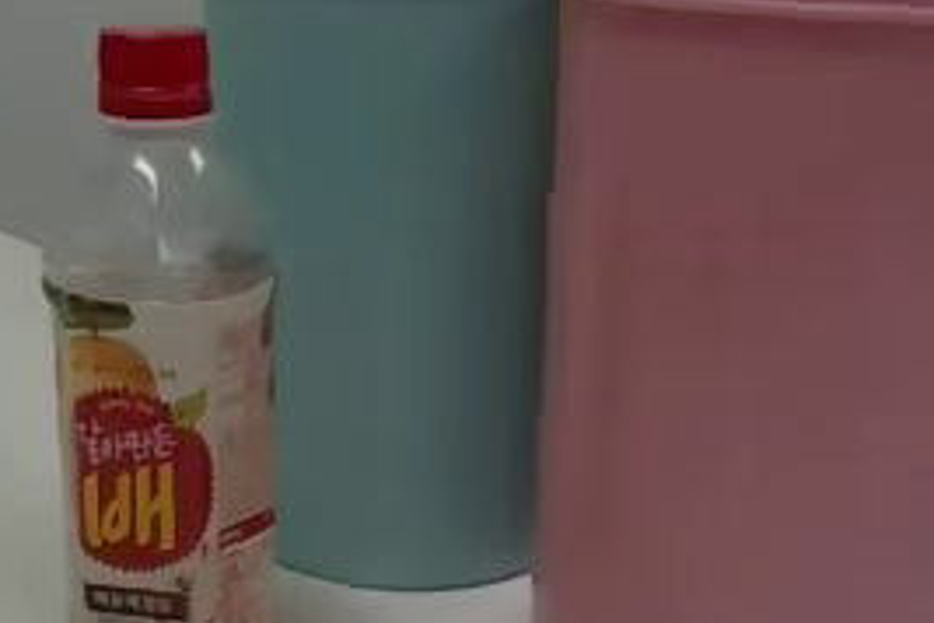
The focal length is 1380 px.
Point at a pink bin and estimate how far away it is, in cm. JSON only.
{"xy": [820, 351], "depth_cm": 33.8}
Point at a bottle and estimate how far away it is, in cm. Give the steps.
Pixel: (162, 302)
Opposite edges: (58, 384), (271, 382)
Size in pixels = √((271 − 58)² + (384 − 382)²) = 213 px
Real size ≈ 6.1 cm
Distance = focal length × real size / size in pixels = 1380 × 6.1 / 213 = 39.5 cm
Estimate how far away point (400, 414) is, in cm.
48.3
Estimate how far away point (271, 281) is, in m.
0.391
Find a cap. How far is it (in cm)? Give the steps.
Pixel: (127, 71)
Opposite edges: (99, 73), (208, 73)
Size in pixels = 208 − 99 = 109 px
Real size ≈ 2.9 cm
Distance = focal length × real size / size in pixels = 1380 × 2.9 / 109 = 36.7 cm
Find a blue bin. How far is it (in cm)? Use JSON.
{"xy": [397, 148], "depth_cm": 44.6}
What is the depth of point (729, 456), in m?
0.358
